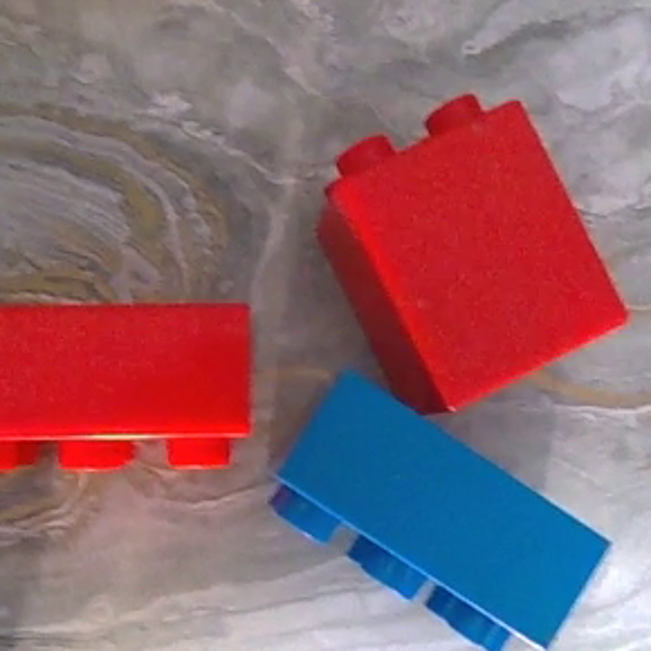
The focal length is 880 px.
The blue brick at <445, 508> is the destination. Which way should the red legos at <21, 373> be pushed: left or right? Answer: Right.
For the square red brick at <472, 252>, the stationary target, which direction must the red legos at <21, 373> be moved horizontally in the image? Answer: Right.
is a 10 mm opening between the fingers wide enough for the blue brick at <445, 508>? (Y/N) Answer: N.
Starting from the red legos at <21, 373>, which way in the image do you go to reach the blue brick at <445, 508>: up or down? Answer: Down.
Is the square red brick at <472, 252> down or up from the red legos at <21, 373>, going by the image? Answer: Up.
